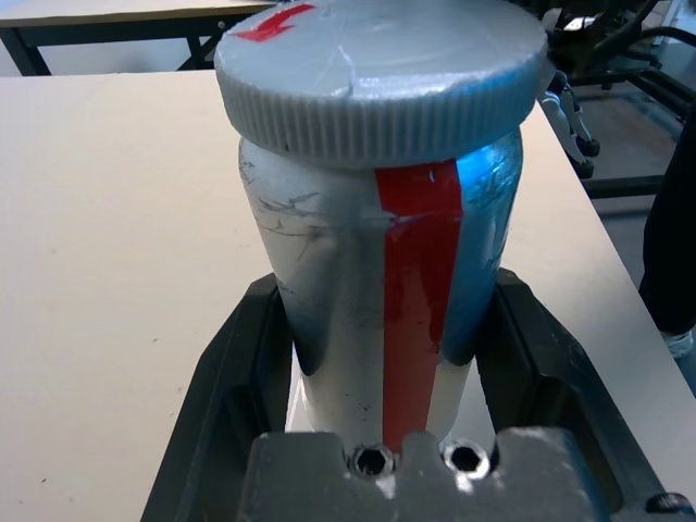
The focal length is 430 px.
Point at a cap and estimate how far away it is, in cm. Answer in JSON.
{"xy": [332, 82], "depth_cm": 6.5}
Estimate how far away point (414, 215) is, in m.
0.07
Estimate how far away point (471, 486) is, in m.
0.06
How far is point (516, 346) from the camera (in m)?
0.09
